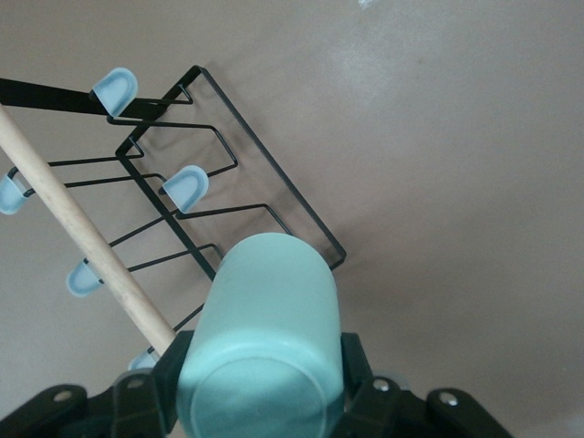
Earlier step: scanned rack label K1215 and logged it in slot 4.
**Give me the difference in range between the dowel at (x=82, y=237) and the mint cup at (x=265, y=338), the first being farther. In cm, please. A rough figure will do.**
About 8 cm.

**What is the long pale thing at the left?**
It is a light wooden rod.

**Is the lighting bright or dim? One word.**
Dim

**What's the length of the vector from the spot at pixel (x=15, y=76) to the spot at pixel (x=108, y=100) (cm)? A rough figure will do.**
About 30 cm.

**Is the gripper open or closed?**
The gripper is open, with its jaws apart on either side of the cup.

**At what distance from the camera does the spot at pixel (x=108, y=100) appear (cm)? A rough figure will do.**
About 20 cm.

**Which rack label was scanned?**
The scanned rack label was K1215.

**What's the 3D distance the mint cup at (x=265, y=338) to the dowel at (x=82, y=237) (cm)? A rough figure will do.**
About 13 cm.

